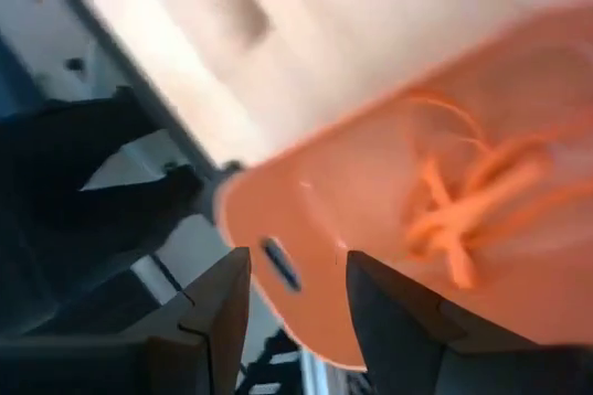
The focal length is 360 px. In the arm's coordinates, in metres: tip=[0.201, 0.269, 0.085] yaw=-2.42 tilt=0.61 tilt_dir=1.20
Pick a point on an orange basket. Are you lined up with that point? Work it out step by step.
Orange basket: pixel (443, 222)
Spot straight below the gripper: (387, 151)
Offset right in the picture ≈ 0.033 m
Offset up in the picture ≈ -0.016 m
Picture right, in the arm's axes = (cos(yaw), sin(yaw)) = (cos(-2.42), sin(-2.42)) = (-0.751, -0.661)
Picture up, in the arm's axes = (-sin(yaw), cos(yaw)) = (0.661, -0.751)
Move = offset right · picture right + offset up · picture up = 0.033 · (-0.751, -0.661) + (-0.016) · (0.661, -0.751) = (-0.035, -0.010) m
Goal = tip + move = (0.201, 0.269) + (-0.035, -0.010) = (0.166, 0.259) m
Distance to move = √((-0.035)² + (-0.010)²) = 0.036 m
Lined up (within 0.02 m)? 0.036 ≥ 0.02, so no
